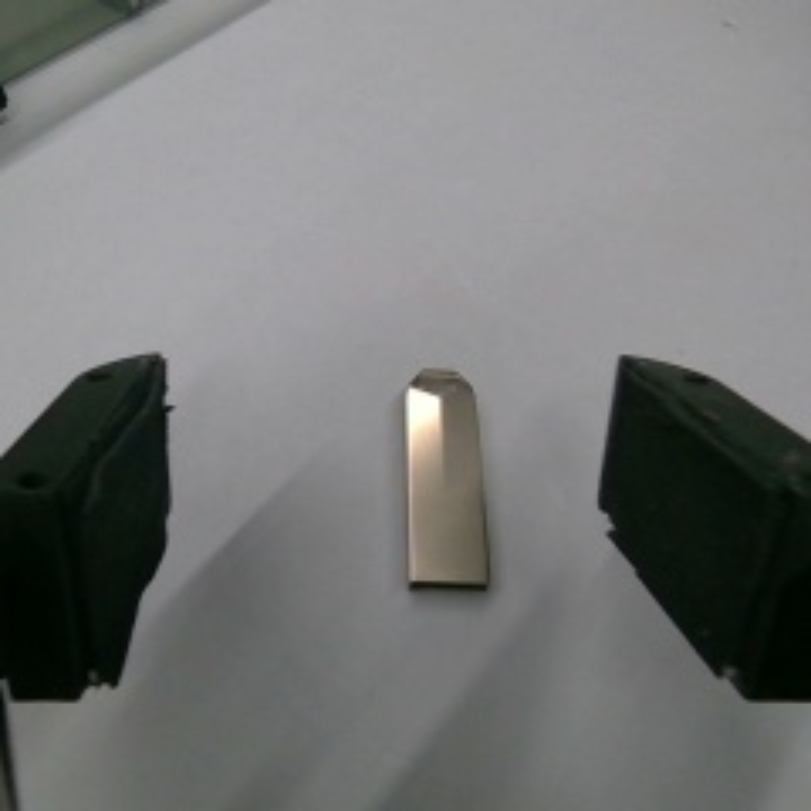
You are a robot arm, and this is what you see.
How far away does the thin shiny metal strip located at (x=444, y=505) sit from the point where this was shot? 12.0 centimetres.
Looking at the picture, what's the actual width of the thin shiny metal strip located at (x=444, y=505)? 1.2 centimetres.
